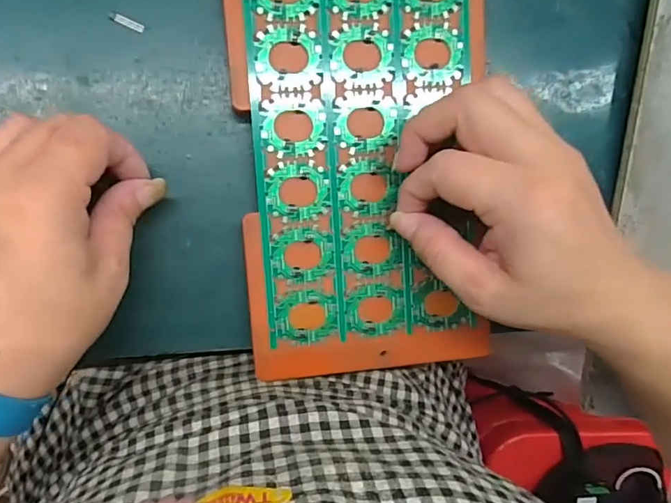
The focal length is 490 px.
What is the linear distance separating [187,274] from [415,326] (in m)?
0.133

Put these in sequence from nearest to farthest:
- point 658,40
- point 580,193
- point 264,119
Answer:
point 580,193, point 264,119, point 658,40

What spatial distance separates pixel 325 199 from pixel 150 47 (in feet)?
0.399

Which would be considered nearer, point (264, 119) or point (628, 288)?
point (628, 288)

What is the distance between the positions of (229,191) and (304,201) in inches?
1.71

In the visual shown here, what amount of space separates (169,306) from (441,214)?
6.09 inches

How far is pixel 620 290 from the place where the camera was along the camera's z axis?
224mm

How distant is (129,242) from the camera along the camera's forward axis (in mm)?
222

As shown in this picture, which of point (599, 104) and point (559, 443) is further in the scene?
point (559, 443)

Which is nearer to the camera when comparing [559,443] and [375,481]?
[375,481]

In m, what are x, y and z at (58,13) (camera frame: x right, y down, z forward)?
(-0.142, -0.121, 0.247)

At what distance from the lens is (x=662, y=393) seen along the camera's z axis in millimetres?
247

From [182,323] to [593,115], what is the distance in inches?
10.83

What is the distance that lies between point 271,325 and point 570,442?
55.0 cm

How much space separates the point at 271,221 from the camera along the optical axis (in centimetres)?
26.0

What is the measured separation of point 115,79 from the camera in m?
0.255

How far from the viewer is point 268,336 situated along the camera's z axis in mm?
263

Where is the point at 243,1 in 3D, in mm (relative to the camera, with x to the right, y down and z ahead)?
(-48, -125, 251)

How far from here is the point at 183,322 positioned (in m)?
0.268

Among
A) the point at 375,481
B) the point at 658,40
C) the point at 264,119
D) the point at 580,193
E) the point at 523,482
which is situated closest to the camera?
the point at 375,481

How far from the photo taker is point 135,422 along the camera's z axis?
10.85 inches

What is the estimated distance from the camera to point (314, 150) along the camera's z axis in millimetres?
263

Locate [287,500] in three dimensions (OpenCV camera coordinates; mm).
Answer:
(-19, 95, 177)
